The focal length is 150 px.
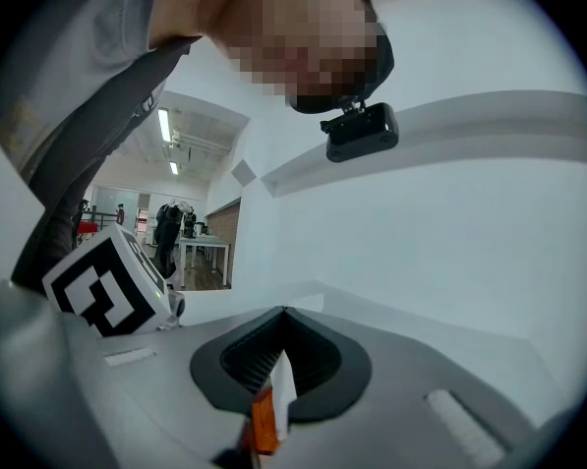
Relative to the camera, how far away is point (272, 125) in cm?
128.1

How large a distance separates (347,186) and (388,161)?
0.832ft

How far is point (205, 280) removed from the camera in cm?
241.4

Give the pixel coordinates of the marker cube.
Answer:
(99,281)

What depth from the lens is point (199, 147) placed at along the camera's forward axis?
291.3cm

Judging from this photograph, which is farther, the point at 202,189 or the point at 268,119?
the point at 202,189

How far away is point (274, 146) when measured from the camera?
1.183 meters

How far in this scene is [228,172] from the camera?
2.829 metres

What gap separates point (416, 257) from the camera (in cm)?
49.3

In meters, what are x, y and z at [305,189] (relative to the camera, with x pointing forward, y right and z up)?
(1.065, 0.088, 0.335)

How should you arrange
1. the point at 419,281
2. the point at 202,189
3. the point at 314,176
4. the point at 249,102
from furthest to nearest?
the point at 202,189 → the point at 249,102 → the point at 314,176 → the point at 419,281

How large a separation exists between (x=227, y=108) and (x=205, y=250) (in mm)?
4489

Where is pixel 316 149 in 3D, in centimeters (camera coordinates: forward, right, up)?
(80.3, 13.5, 50.0)

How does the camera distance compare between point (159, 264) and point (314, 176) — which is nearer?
point (314, 176)

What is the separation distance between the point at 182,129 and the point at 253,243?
145.60 inches

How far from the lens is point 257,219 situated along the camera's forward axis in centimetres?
129.7

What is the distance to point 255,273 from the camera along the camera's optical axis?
1304 millimetres

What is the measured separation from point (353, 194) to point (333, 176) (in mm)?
194
